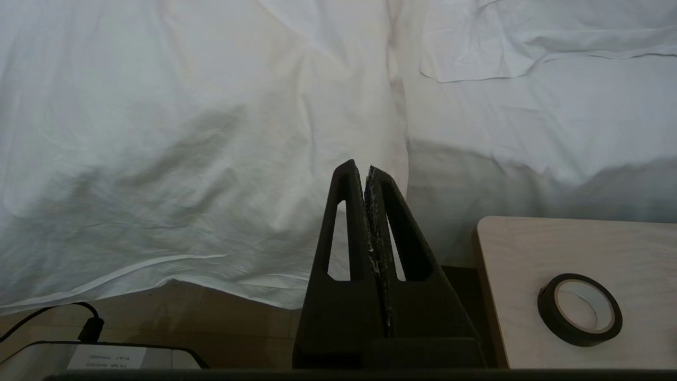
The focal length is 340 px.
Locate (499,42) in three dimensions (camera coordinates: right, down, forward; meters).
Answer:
(0.173, -0.164, 0.369)

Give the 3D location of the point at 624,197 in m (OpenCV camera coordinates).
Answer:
(0.306, 0.005, 0.365)

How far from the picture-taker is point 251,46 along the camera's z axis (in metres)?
0.284

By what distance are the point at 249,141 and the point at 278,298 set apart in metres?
0.177

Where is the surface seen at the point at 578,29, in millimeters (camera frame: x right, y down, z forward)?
(254, -174, 361)

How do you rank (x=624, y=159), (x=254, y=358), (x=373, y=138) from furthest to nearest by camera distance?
(x=254, y=358), (x=624, y=159), (x=373, y=138)

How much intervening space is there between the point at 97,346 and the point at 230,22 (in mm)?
495

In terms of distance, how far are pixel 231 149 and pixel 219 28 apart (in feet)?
0.356

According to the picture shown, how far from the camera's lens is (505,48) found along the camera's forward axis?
367 mm

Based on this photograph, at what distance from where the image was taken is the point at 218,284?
37.1cm

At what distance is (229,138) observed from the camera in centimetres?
27.3

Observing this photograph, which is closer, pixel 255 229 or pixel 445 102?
pixel 255 229

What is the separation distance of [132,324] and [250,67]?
0.720m

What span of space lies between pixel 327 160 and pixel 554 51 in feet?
0.969

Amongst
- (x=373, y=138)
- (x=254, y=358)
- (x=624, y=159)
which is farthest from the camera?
(x=254, y=358)

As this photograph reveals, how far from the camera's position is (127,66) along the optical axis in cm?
27.9

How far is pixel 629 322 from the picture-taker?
286mm

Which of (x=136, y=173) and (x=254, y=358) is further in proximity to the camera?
(x=254, y=358)

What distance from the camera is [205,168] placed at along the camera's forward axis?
0.931ft

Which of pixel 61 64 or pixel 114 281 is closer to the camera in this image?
pixel 61 64

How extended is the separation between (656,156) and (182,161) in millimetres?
455

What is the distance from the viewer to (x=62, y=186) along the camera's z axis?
0.916 feet

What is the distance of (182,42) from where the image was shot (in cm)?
28.4
